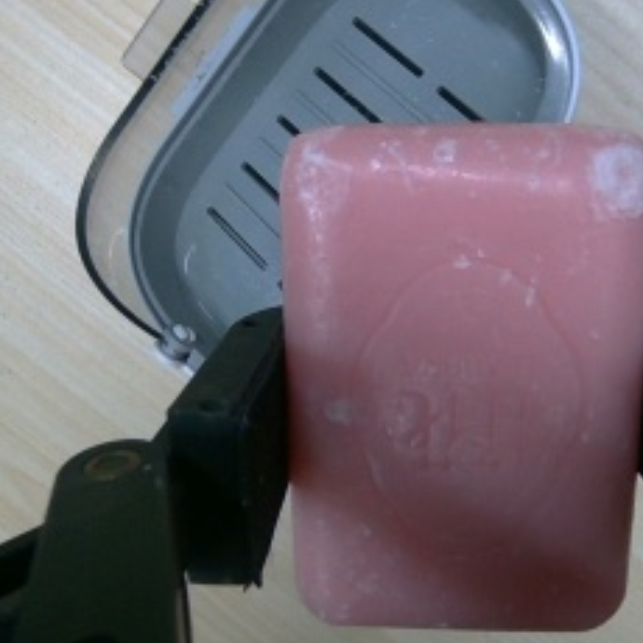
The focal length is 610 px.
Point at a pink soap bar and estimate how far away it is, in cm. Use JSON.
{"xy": [468, 230], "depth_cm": 7.6}
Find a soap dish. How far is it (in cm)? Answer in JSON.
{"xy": [294, 54], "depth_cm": 16.6}
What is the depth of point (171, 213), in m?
0.173
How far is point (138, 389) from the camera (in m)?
0.216
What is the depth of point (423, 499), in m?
0.082
